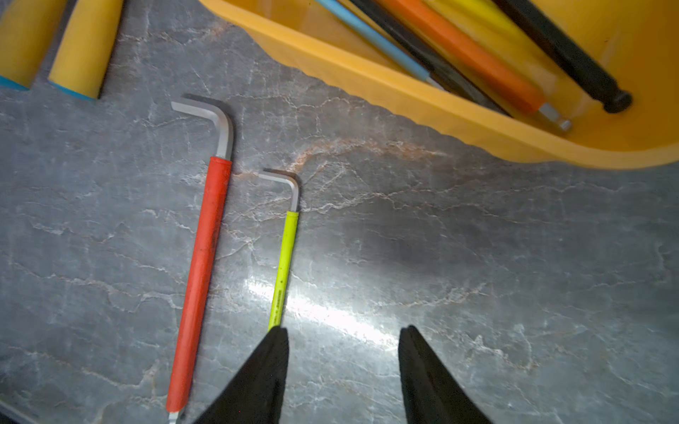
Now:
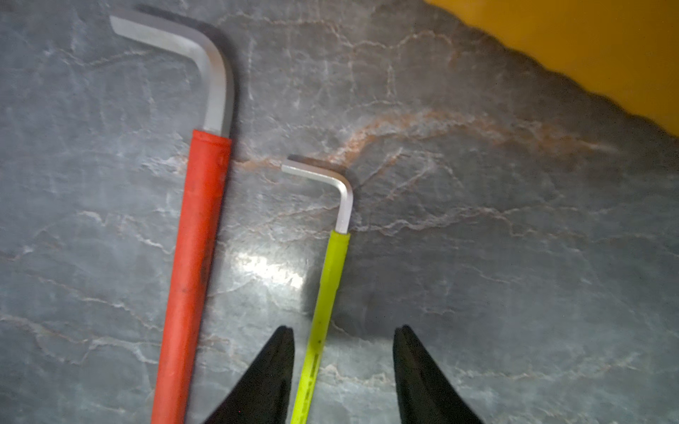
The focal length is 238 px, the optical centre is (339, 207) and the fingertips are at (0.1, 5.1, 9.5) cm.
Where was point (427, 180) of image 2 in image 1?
[342, 178]
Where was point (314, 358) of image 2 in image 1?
[278, 293]
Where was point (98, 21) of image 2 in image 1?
[163, 103]
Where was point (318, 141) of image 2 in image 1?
[279, 160]
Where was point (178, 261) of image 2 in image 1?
[198, 234]
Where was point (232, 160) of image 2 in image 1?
[231, 173]
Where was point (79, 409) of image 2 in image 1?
[129, 346]
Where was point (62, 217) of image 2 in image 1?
[133, 213]
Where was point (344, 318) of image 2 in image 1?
[299, 269]
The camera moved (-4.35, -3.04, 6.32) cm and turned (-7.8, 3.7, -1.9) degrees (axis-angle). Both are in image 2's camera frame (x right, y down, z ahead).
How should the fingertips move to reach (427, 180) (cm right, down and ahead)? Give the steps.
Match in image 1: (342, 178)
Lens distortion: small
Without the rotation = (342, 178) rotated by (7.8, -3.7, 1.9) degrees = (328, 144)
Shift in x = 328 - 427 = -99 px
Pixels from centre = 328 - 339 = -11 px
Depth = (focal length * move right - pixels from centre * move ahead) / shift = (238 * (-4.35) - (-11) * 6.32) / (-99) = (-1035.3 - (-69.52)) / (-99) = -965.78 / (-99) = 9.8 cm
Right of the camera = (x - centre x) * depth / focal length = (427 - 339) * 9.8 / 238 = 3.6 cm
Down from the camera = (y - centre y) * depth / focal length = (180 - 207) * 9.8 / 238 = -1.1 cm
Offset = (right, down, depth) - fingertips = (3.6, -1.1, 9.8) - (0.1, 5.1, 9.5) = (3.5, -6.2, 0.3) cm
Between the fingers? no
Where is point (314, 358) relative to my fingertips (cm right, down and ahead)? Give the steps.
Match in image 1: (278, 293)
Lens distortion: small
Without the rotation = (278, 293) rotated by (7.8, -3.7, 1.9) degrees = (262, 257)
Shift in y = 257 - 358 = -101 px
Pixels from centre = 257 - 207 = 50 px
Depth = (focal length * move down - pixels from centre * move ahead) / shift = (238 * (-3.04) - 50 * 6.32) / (-101) = (-723.52 - 316) / (-101) = -1039.52 / (-101) = 10.3 cm
Right of the camera ~ -1.1 cm
Down from the camera ~ 6.1 cm
Offset = (right, down, depth) - fingertips = (-1.1, 6.1, 10.3) - (0.1, 5.1, 9.5) = (-1.2, 1.0, 0.8) cm
Between the fingers? maybe
